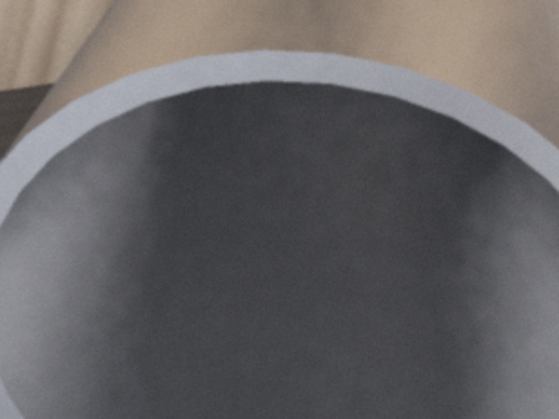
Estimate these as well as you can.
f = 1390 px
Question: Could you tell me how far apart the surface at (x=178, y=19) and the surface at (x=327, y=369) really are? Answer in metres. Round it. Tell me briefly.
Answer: About 0.06 meters.

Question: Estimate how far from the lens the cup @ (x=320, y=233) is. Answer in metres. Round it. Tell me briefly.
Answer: About 0.19 meters.

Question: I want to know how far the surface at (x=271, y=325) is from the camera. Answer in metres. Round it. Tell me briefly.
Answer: Looks like 0.18 meters.

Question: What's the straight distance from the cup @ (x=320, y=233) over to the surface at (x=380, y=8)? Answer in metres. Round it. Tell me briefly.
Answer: 0.07 meters

